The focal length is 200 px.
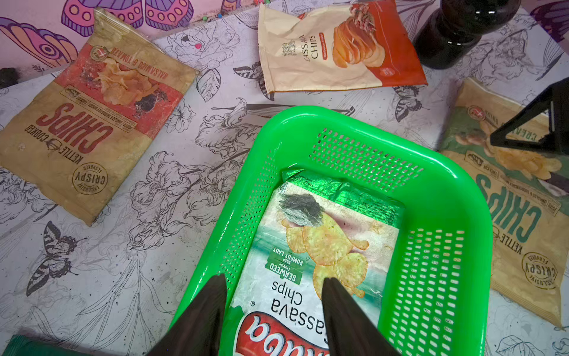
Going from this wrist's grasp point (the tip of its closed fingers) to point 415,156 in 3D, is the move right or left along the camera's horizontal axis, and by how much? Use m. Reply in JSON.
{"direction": "right", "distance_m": 0.156}

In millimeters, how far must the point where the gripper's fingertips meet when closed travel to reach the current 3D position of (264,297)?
183

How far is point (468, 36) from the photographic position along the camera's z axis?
317 millimetres

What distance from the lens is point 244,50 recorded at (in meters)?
0.38

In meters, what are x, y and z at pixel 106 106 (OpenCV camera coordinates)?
(-0.279, -0.106, 0.330)

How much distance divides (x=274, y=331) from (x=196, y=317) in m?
0.22

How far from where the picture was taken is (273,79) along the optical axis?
0.32 meters

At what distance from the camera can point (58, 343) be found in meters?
0.26

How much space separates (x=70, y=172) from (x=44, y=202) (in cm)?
6.8

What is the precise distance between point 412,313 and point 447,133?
0.27 m

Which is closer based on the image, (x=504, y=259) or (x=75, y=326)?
(x=75, y=326)

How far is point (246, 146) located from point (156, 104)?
0.16m

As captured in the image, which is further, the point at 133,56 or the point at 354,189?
the point at 133,56

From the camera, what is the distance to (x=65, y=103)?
1.078 feet

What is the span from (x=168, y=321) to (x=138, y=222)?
136 millimetres

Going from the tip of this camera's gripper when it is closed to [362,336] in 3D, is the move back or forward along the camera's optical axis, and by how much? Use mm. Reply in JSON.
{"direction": "back", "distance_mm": 33}

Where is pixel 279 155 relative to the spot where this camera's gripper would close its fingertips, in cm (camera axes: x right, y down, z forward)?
(0.5, -7.4, 16.2)

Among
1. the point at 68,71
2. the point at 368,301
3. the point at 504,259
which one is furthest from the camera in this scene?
the point at 68,71

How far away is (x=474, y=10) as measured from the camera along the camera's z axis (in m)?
0.28

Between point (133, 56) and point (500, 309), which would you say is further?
point (133, 56)

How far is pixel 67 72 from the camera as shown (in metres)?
0.34

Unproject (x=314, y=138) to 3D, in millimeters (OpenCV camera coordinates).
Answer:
(49, -42, 249)

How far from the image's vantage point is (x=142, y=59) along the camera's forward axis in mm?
348

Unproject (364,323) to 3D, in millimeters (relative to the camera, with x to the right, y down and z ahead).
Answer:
(30, 46, 66)

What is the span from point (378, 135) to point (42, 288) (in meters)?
0.48

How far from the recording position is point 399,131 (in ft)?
1.12

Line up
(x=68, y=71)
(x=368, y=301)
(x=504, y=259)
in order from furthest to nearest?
(x=68, y=71) > (x=504, y=259) > (x=368, y=301)
